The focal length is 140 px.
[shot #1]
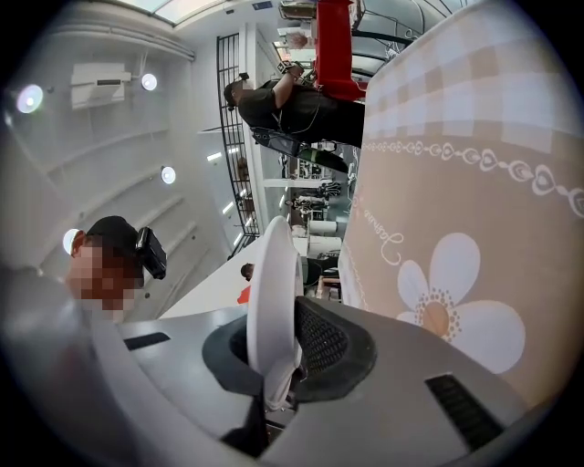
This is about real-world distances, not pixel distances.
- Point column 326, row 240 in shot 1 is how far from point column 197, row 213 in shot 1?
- It comes to 5.99 m.
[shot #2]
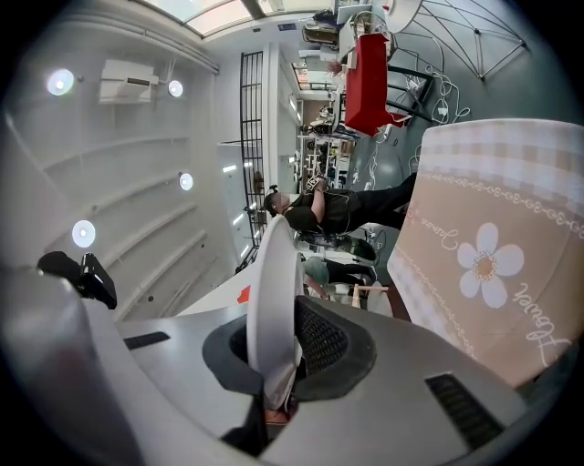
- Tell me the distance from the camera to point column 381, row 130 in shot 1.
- I'd estimate 0.21 m.
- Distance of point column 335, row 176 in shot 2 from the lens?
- Looks like 4.55 m.
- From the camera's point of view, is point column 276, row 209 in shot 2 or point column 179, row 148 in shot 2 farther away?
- Point column 179, row 148 in shot 2, it's more distant.
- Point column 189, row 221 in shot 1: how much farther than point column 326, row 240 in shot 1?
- Looks like 2.61 m.
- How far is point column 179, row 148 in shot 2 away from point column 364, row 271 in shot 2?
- About 6.63 m, straight-line.
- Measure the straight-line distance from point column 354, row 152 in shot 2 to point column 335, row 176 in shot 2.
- roughly 1.16 m
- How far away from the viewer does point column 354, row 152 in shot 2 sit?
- Depth: 3.50 m.
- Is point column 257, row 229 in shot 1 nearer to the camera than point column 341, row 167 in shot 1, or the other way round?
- I'd say point column 341, row 167 in shot 1.
